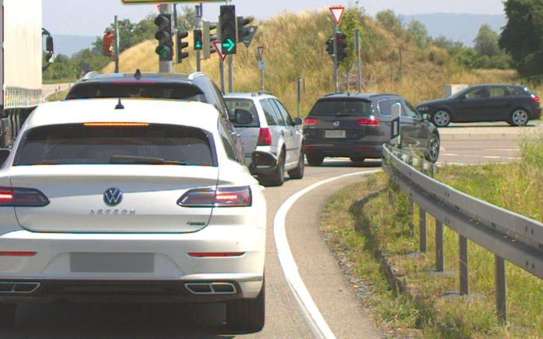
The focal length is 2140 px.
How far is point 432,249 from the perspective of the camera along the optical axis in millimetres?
20320

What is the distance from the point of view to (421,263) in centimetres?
1911

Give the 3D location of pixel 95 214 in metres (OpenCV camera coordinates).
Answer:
(-1.02, 0.26, 12.36)

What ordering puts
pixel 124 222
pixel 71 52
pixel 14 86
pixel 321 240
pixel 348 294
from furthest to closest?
pixel 71 52 > pixel 14 86 > pixel 321 240 > pixel 348 294 > pixel 124 222

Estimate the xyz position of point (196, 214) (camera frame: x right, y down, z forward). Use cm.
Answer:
(-44, 26, 1240)

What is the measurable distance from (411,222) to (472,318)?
9.74 m

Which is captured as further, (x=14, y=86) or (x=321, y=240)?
(x=14, y=86)

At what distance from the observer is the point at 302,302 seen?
15.2 metres

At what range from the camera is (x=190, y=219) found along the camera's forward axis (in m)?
12.4

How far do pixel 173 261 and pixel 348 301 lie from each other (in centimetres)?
319

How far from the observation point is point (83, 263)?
39.5 ft

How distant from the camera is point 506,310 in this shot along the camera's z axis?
1438 cm

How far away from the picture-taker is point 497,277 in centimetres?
1718

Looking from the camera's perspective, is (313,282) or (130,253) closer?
(130,253)

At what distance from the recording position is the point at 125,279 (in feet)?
40.3

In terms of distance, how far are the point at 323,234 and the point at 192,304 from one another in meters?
9.66

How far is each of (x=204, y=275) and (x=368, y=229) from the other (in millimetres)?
11025

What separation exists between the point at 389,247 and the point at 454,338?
7636 mm

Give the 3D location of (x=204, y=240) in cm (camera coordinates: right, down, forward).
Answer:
(-39, 40, 1232)

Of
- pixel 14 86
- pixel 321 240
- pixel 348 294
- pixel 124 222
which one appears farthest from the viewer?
pixel 14 86

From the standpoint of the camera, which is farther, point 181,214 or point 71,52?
point 71,52

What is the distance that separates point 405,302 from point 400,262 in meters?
4.05

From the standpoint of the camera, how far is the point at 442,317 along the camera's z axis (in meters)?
14.3
